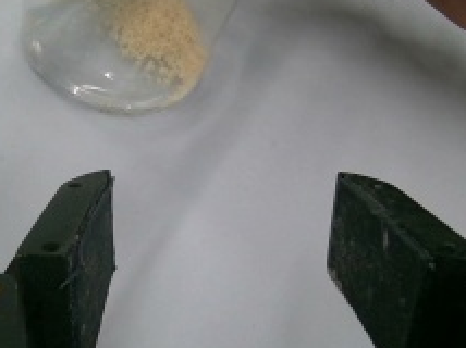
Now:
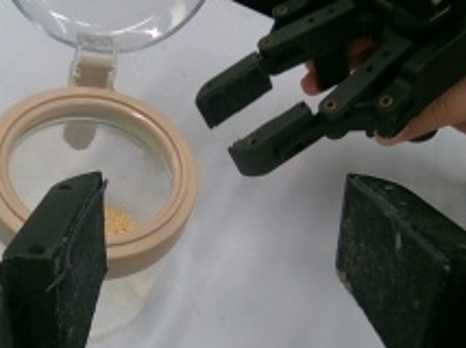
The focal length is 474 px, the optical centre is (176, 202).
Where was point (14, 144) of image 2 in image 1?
out of view
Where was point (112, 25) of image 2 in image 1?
out of view
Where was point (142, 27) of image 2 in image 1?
out of view
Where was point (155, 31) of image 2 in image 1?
out of view
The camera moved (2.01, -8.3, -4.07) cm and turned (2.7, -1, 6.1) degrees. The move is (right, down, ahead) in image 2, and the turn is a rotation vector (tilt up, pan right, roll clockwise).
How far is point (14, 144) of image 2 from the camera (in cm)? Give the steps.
In image 1: out of view, so can't triangulate
Depth ≈ 17.3 cm
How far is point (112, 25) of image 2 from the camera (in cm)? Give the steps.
In image 1: out of view, so can't triangulate
Depth ≈ 18.6 cm
